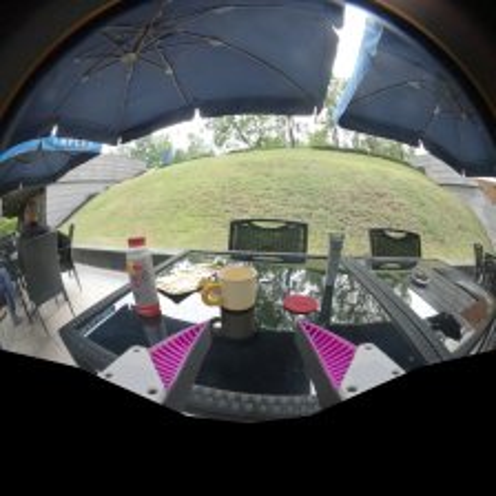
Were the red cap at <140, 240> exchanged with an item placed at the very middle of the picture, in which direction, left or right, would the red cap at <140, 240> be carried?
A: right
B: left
A
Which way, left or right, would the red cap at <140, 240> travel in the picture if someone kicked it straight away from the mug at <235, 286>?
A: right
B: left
B
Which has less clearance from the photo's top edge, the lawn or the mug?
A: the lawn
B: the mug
A
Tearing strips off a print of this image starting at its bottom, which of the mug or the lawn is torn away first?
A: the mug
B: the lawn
A
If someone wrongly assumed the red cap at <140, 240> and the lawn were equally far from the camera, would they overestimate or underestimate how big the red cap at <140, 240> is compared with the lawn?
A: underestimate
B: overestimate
B
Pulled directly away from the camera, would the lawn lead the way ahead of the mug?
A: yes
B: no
A
